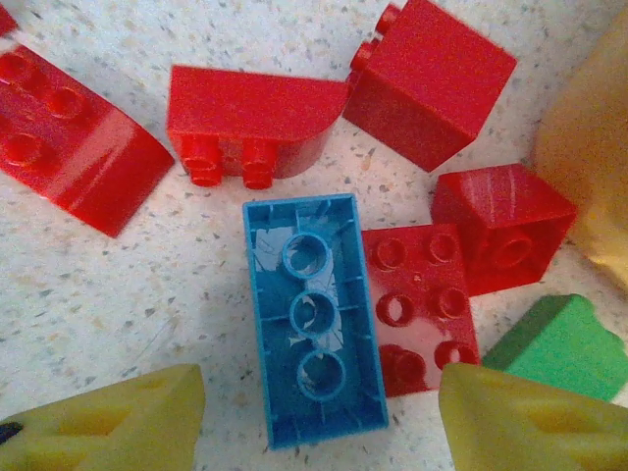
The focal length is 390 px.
The flat red brick seen at x=417, y=305 is fixed in place; which horizontal direction should the green brick seen at x=559, y=343 be shifted to reach it?
A. right B. left
B
From the gripper's fingertips, is the red cube seen at x=505, y=226 at most 40 millimeters away in a straight line?
A. Yes B. No
B
Imagine someone sliding the rounded red brick seen at x=250, y=122 over to the flat red brick seen at x=417, y=305. Right or left, in the image?
A. right B. left
A
Based on the photo, which is closer to the gripper's fingertips: the orange-yellow bin seen at x=594, y=167 or the blue brick seen at x=314, y=314?
A. the blue brick B. the orange-yellow bin
A
Gripper needs clearance from the long red brick seen at x=69, y=137. Right or left?
A. left B. right
B
Is it true that advancing the gripper 40 millimeters would make its fingertips undershoot the flat red brick seen at x=417, y=305?
A. No B. Yes
A
